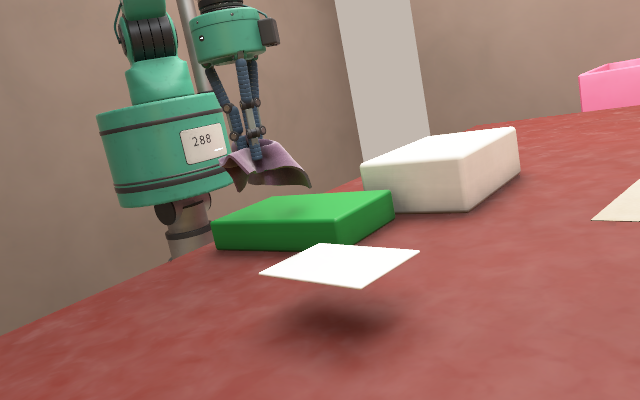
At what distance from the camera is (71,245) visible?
195.2cm

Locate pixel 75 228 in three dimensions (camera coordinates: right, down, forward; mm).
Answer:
(-905, 106, 1966)

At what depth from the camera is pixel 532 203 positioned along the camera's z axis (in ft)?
2.534

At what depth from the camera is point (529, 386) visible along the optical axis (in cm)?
35.0

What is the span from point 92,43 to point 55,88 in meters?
0.245

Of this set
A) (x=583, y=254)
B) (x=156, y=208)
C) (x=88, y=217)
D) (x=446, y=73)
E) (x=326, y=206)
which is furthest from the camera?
(x=446, y=73)

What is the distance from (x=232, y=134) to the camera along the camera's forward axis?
2.572 ft

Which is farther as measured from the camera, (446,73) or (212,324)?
(446,73)

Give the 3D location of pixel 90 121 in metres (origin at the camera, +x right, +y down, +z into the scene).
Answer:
(-0.876, -0.299, 2.025)

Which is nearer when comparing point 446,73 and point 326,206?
point 326,206

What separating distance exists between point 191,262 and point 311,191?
88.52 inches

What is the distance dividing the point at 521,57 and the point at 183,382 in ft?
7.897

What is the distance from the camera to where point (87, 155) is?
201.2 cm

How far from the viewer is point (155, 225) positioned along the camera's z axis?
2235 mm

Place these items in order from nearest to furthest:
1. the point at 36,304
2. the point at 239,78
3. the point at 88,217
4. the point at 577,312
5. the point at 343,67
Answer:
the point at 577,312 < the point at 239,78 < the point at 36,304 < the point at 88,217 < the point at 343,67

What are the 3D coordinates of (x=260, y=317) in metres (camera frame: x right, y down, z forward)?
(-0.062, 0.122, 0.553)

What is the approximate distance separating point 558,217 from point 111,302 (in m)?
0.594

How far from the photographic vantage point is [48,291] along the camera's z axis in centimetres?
188.2

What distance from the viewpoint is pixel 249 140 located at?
2.535 feet

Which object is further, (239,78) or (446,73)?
(446,73)

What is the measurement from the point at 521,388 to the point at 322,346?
17.3cm

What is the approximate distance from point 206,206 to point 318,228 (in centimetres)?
92.2

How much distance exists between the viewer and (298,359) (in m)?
0.448
